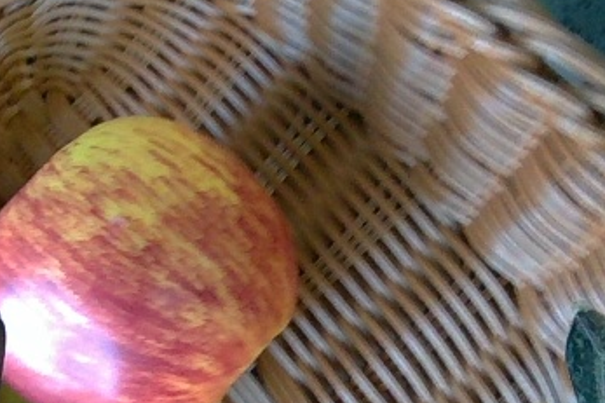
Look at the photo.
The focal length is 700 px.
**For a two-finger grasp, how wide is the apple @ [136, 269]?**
approx. 65 mm

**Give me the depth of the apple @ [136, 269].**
approx. 142 mm

